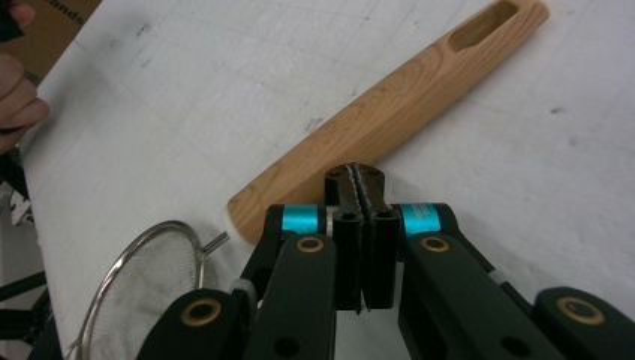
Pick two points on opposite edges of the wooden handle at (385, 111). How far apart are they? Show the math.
Actual size: about 2.0 cm
Edge pixels: (370, 90), (406, 138)
Size in the image = sqrt((406 - 370)^2 + (138 - 90)^2) = 60 px
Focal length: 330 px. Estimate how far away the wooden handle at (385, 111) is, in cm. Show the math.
Distance from the camera = focal length * actual size / size in the image = 330 * 2.0 / 60 = 11.0 cm
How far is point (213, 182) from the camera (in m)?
0.156
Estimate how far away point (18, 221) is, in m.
1.703
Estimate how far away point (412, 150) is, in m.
0.110
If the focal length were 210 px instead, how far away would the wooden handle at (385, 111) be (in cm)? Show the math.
Distance from the camera = focal length * actual size / size in the image = 210 * 2.0 / 60 = 7.0 cm
